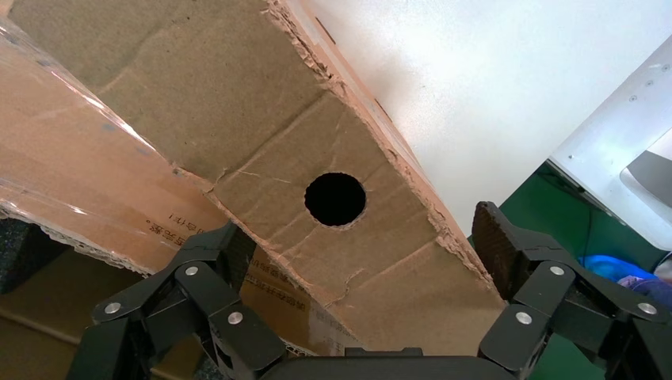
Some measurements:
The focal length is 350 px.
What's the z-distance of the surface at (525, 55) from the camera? 301 mm.
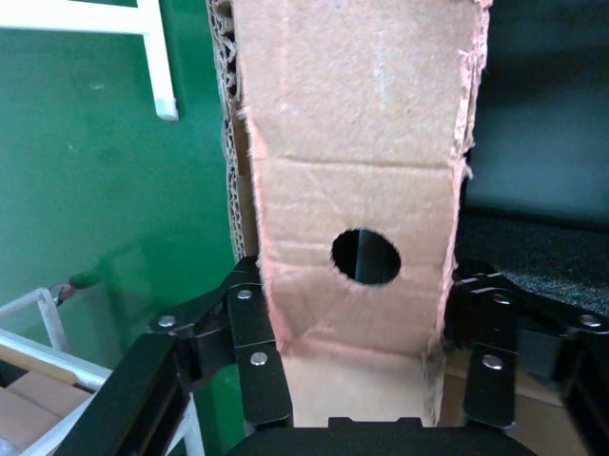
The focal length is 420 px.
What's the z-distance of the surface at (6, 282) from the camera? 2543 mm.
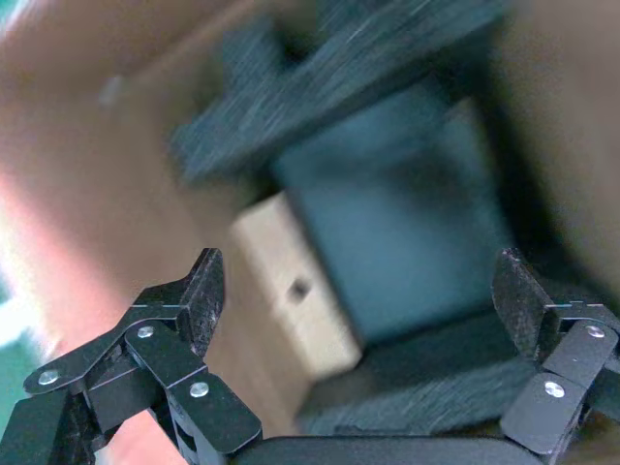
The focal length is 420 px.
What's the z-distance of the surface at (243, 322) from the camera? 375 mm.
